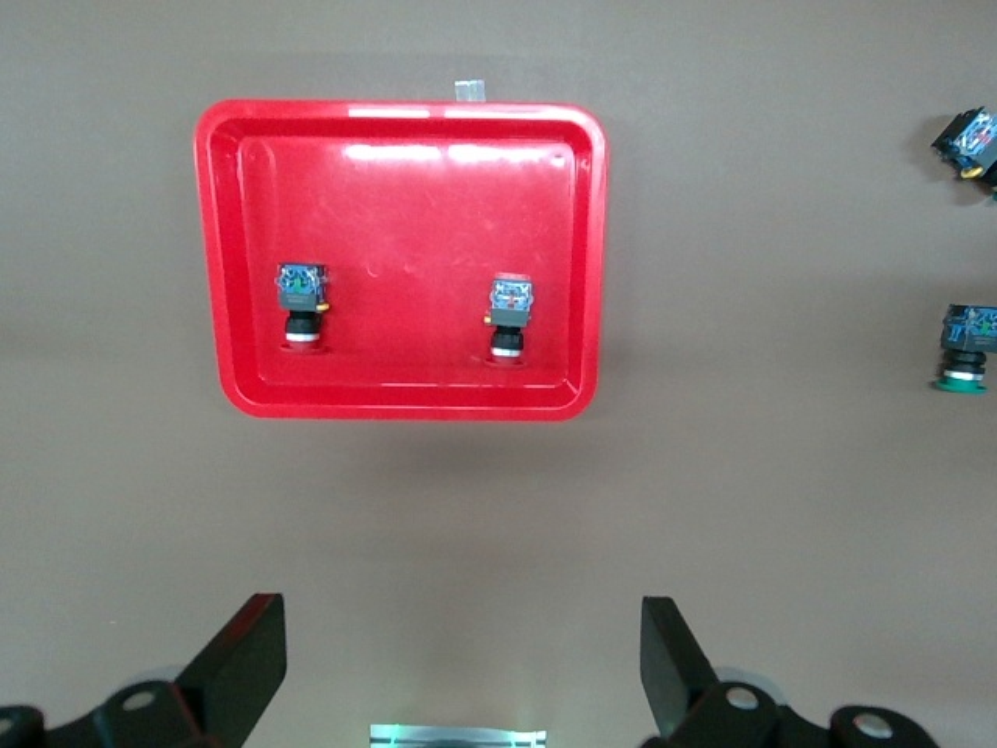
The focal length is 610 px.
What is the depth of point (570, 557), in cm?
60.4
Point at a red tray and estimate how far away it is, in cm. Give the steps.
Location: (421, 201)
Edge pixels: (207, 258), (602, 263)
Apparent size = √((602 - 207)² + (263 - 258)²) = 395 px
Real size ≈ 32.8 cm
Distance = focal length × real size / apparent size = 610 × 32.8 / 395 = 50.7 cm
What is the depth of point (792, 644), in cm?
63.2
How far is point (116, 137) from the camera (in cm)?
50.0
